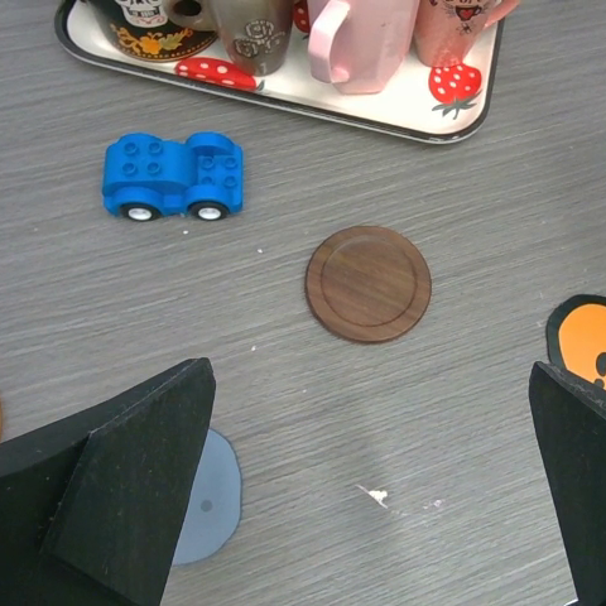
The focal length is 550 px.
- whats the distance gripper tips -> the glossy brown coaster at pixel (x=366, y=274)
Options: 0.246 metres | 0.141 metres | 0.429 metres
- 0.246 metres
- Is the gripper pointing at the strawberry tray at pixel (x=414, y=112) tightly enough, meaning within 0.051 metres?
Options: Yes | No
- No
- I want to know the distance between the gripper fingertips and the blue coaster at pixel (x=213, y=510).
Options: 0.491 metres | 0.235 metres | 0.340 metres | 0.709 metres
- 0.235 metres
- What's the camera depth reading for the strawberry tray?
Options: 0.279 metres | 0.712 metres | 0.445 metres
- 0.445 metres
